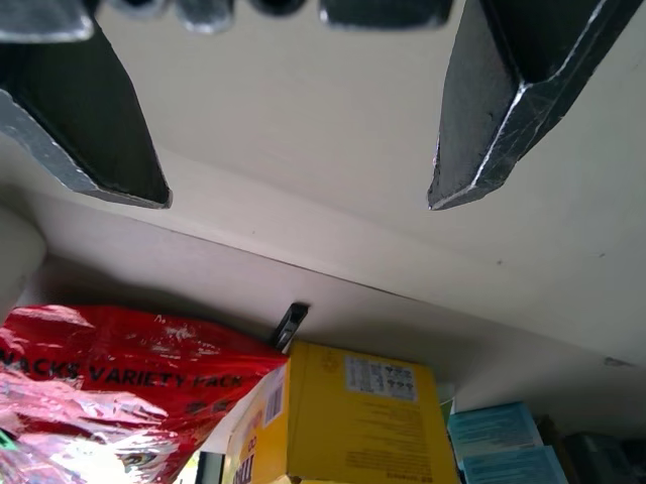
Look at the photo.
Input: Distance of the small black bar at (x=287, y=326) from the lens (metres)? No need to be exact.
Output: 0.32 m
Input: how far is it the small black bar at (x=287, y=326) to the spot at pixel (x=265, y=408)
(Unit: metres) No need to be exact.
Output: 0.10 m
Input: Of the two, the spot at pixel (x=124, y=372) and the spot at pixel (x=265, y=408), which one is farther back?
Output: the spot at pixel (x=265, y=408)
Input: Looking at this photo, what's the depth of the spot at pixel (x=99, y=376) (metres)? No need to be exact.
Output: 0.27 m
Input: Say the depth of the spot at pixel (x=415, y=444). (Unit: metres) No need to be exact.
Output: 0.32 m
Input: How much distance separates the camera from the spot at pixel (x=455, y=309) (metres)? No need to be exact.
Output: 0.31 m
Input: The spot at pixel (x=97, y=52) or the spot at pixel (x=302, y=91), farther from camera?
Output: the spot at pixel (x=302, y=91)
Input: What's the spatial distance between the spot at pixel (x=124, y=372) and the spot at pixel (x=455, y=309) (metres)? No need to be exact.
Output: 0.25 m
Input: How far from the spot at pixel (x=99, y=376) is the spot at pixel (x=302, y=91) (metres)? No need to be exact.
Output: 0.24 m
